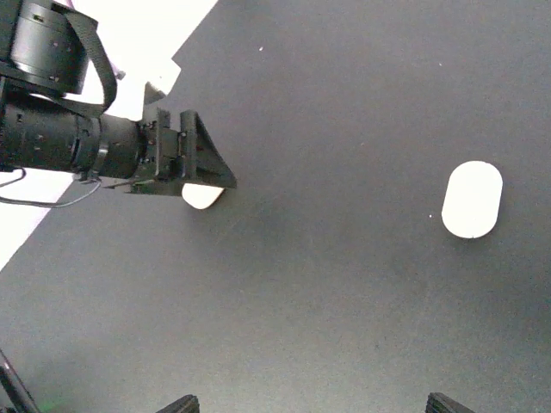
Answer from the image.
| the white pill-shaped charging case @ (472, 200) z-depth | 11.6 in. |
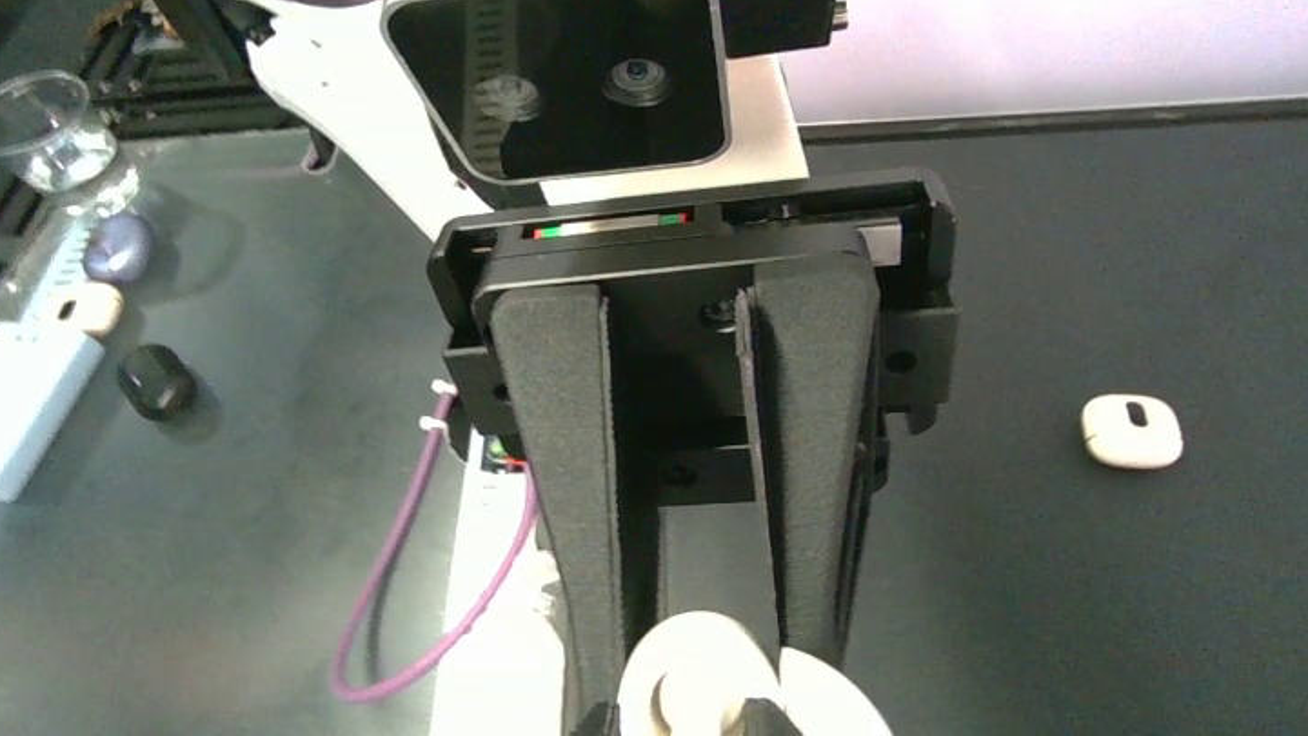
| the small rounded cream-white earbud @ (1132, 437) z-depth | 18.6 in. |
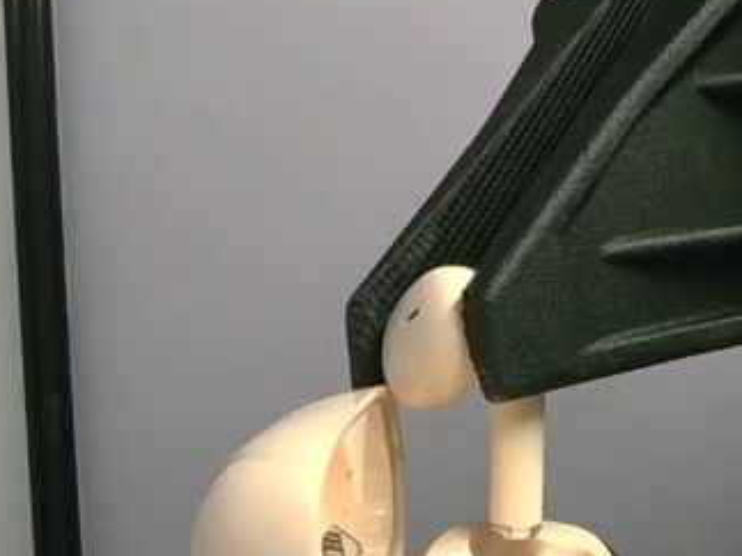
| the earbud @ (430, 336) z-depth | 4.6 in. |
